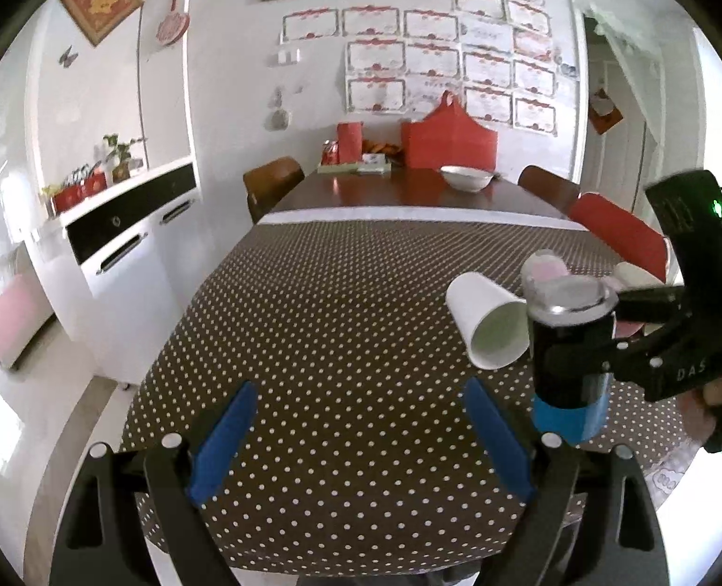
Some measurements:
The camera's distance to pixel x=521, y=307 comes out to 226 mm.
The distance separating pixel x=239, y=92 and pixel x=521, y=307 is roughly 1515 mm.
When pixel x=379, y=57 and pixel x=159, y=162 are compared by camera distance, the farther is pixel x=159, y=162.
The camera sees pixel x=239, y=92 at a depth of 1084 mm.
